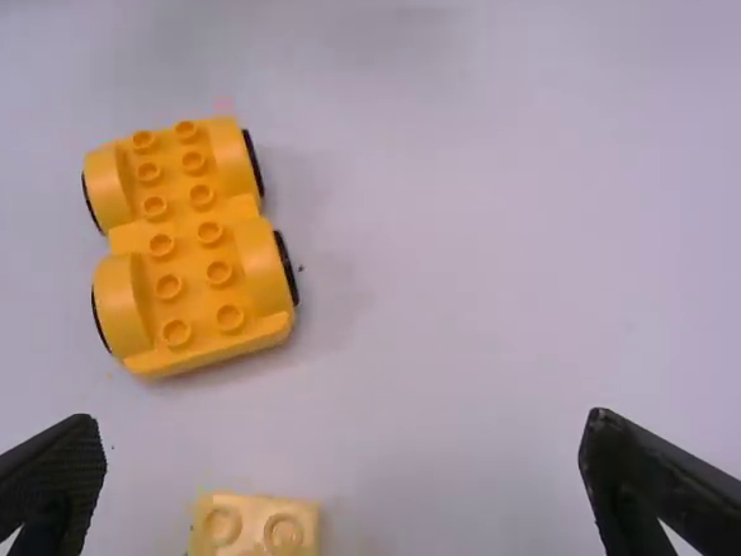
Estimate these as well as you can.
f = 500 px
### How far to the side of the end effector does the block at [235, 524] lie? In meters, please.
left: 0.026 meters

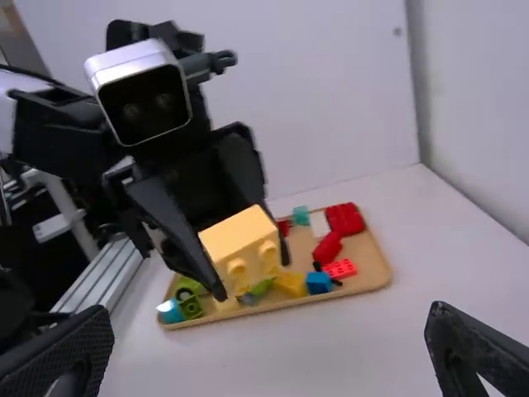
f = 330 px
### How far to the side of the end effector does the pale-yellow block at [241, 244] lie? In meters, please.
left: 0.012 meters

